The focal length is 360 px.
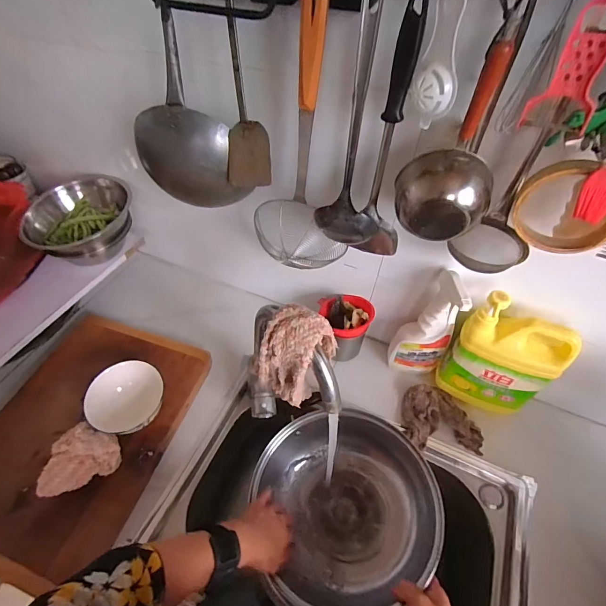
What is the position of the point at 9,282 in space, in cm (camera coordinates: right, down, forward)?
(-59.8, -4.2, 67.7)

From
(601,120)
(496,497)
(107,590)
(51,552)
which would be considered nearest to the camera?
(107,590)

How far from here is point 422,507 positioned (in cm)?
51.6

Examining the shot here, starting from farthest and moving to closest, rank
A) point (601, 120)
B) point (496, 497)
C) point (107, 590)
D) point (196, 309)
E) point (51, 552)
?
point (196, 309) > point (496, 497) > point (51, 552) > point (601, 120) > point (107, 590)

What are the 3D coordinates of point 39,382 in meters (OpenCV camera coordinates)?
(-0.502, 0.152, 0.635)

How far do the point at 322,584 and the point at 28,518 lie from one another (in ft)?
1.497

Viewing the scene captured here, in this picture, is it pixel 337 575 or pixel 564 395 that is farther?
pixel 564 395

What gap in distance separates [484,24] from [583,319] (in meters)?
0.635

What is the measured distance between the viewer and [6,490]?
1.717 feet

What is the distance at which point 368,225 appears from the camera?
50.7 cm

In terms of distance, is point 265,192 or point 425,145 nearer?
point 425,145

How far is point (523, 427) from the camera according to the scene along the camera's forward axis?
720mm

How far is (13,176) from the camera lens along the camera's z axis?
86.3 centimetres

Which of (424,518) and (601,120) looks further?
(424,518)

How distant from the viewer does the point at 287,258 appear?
0.609 metres

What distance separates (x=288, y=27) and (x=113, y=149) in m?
0.473

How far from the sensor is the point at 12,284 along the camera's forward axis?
2.254ft

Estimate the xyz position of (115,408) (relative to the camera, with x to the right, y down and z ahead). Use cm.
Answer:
(-31.8, 17.9, 57.6)

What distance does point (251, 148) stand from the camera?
501mm

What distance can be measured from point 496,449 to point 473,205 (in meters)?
0.541

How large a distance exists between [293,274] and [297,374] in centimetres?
44.9

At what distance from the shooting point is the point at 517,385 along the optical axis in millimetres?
609

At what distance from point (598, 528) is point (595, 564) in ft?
0.168
